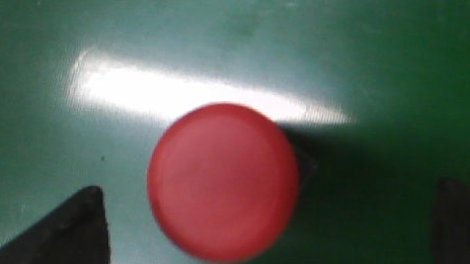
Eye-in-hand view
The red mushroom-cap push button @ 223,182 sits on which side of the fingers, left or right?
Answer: Left
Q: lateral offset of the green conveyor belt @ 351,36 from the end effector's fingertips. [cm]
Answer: Right: 3.0 centimeters
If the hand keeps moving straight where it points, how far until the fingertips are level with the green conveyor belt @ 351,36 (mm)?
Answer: 95 millimeters
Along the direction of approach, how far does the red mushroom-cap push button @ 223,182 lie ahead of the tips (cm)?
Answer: 0.6 centimeters
